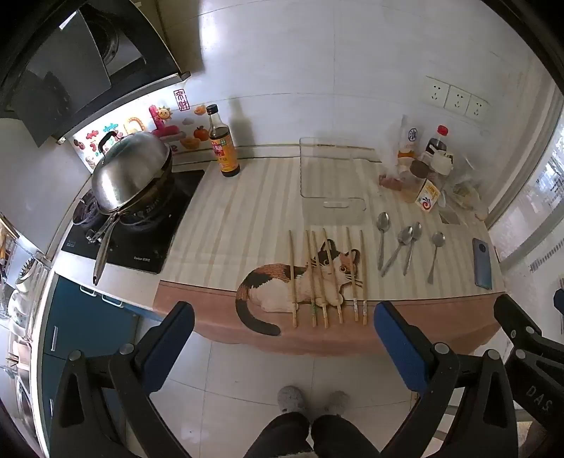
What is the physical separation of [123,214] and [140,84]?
1.251ft

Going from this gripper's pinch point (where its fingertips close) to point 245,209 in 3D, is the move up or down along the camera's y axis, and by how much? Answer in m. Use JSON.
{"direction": "up", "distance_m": 0.120}

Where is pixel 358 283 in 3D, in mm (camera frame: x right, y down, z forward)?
(168, 94, 448)

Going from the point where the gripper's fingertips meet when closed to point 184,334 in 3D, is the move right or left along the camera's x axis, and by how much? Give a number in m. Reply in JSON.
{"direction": "left", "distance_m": 0.048}

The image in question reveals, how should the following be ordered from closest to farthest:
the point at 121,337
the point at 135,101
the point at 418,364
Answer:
the point at 418,364 < the point at 135,101 < the point at 121,337

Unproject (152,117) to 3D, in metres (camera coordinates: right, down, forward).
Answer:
(-0.463, -0.441, 0.582)

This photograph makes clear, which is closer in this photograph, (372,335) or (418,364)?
(418,364)

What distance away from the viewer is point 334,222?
1.726ft

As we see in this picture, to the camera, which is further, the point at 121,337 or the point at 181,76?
the point at 121,337

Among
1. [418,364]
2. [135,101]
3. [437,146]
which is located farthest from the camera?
[135,101]

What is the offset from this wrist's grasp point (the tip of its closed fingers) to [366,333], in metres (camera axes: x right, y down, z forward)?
(0.173, 0.156, 0.258)

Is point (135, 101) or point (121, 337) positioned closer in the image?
point (135, 101)

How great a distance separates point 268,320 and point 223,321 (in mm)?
98

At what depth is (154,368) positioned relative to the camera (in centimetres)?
6.3

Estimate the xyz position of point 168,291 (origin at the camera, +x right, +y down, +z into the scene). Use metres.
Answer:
(-0.282, 0.127, 0.477)

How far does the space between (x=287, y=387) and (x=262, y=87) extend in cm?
128.4

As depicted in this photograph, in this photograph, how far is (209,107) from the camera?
19.03 inches

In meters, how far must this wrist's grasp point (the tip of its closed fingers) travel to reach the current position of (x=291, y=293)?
0.330

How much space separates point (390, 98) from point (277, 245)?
0.529 meters

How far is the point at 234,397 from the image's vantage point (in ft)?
3.110

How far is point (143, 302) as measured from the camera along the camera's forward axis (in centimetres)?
46.4

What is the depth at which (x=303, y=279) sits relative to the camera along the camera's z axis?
467 mm

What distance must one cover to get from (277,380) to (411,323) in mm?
886

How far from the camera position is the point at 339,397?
0.860 metres

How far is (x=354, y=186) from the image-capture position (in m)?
0.603

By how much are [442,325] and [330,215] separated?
383 mm

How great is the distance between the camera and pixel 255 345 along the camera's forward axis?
0.481m
